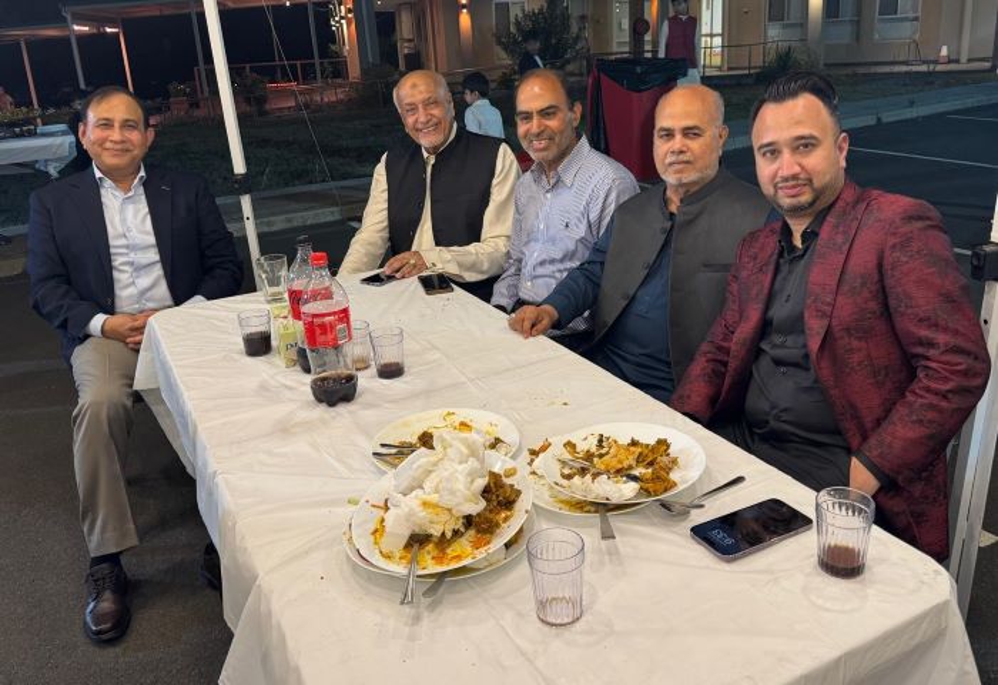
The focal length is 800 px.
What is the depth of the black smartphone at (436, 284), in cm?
275.0
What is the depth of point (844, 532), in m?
1.097
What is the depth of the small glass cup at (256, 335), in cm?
221.7
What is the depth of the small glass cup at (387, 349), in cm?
199.5
